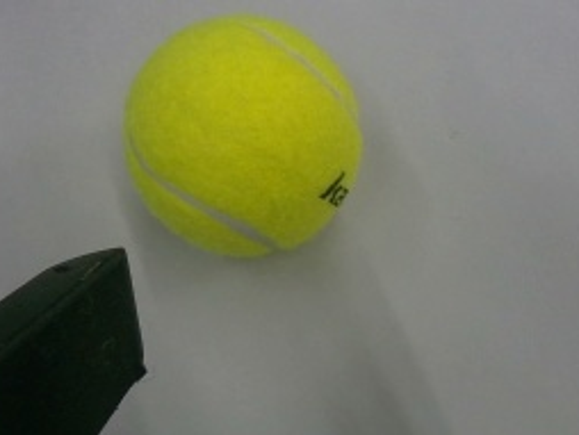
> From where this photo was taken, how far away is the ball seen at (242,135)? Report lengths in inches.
I'd say 4.5 in.
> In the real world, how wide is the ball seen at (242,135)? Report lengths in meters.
Probably around 0.061 m.
